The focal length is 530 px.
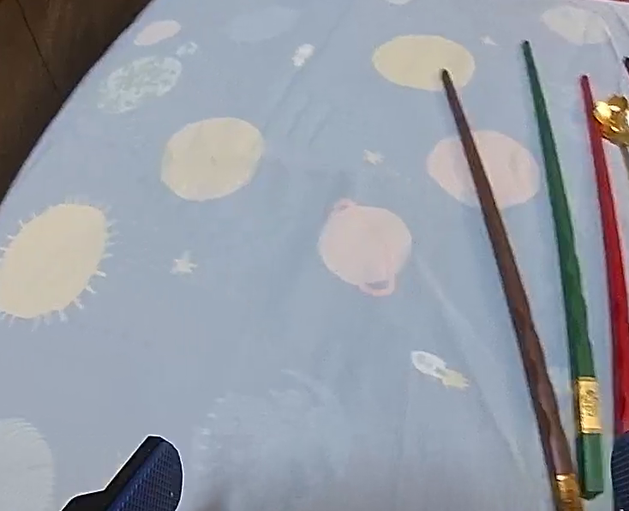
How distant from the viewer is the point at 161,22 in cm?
32.1

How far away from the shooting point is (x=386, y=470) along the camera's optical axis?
0.148 m

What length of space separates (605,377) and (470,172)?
101 millimetres

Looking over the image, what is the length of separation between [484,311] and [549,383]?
0.112ft

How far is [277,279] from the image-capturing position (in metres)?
0.193

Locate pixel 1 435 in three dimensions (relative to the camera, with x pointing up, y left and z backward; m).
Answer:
(-0.066, 0.123, -0.169)

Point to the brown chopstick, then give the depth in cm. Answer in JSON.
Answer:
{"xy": [515, 315], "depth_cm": 17.2}

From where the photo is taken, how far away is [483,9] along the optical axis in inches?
11.55

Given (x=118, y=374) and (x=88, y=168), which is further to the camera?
(x=88, y=168)

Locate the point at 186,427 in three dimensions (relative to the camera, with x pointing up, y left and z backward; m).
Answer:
(-0.055, 0.043, -0.164)

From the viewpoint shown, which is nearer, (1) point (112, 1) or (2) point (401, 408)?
(2) point (401, 408)

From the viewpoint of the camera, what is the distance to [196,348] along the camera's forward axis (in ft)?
0.592

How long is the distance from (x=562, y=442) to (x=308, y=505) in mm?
81

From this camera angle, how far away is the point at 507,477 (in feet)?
0.463

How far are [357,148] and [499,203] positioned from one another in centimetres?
6.6

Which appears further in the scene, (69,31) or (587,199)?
(69,31)

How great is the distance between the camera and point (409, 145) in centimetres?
22.5

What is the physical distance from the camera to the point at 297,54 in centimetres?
27.5
